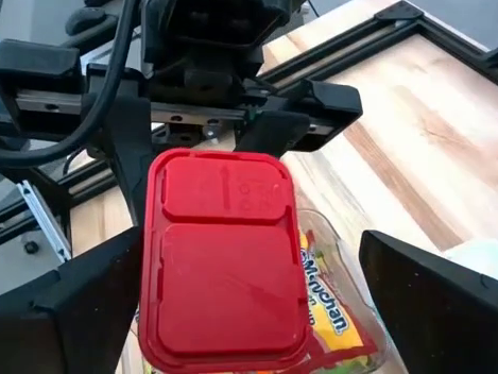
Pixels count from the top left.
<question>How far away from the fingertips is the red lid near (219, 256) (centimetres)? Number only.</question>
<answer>1.7</answer>
